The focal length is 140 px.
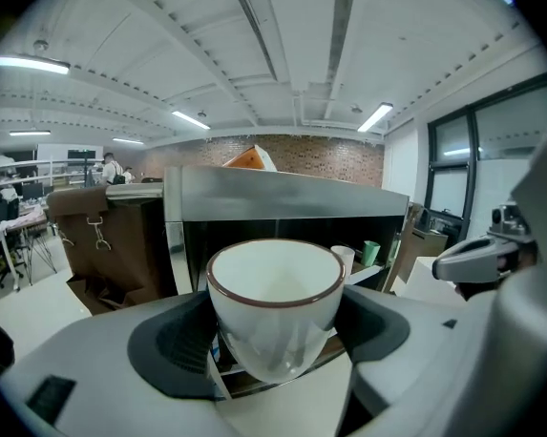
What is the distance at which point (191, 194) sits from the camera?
184 mm

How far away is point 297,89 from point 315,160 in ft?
6.553

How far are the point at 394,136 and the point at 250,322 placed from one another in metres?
4.383

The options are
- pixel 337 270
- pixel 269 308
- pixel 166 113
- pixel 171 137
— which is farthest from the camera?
pixel 171 137

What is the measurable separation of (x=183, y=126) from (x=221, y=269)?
5183mm

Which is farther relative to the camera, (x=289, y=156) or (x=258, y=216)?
(x=289, y=156)

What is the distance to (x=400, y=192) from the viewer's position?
8.240ft

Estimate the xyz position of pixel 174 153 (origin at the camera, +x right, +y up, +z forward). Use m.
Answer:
(-3.301, 2.191, 4.017)

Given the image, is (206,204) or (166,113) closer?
(206,204)

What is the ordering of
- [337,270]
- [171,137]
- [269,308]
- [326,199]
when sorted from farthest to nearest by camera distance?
[171,137], [326,199], [337,270], [269,308]

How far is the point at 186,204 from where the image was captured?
0.605 feet

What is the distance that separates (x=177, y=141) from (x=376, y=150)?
236.32 inches

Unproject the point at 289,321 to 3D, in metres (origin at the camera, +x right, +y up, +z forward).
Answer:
(0.009, -0.060, 0.073)

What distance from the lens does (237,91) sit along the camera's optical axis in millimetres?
2195

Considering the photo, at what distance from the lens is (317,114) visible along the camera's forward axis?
281.1 centimetres

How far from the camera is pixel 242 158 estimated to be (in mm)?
268

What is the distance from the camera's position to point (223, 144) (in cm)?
378.5

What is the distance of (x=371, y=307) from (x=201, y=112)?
3619 millimetres

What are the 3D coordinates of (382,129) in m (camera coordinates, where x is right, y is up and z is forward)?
(2.705, 2.236, 2.753)

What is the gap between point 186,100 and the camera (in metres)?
2.301

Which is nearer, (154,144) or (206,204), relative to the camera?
(206,204)

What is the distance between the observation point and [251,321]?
0.072 m

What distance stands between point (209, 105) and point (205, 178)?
12.351 ft
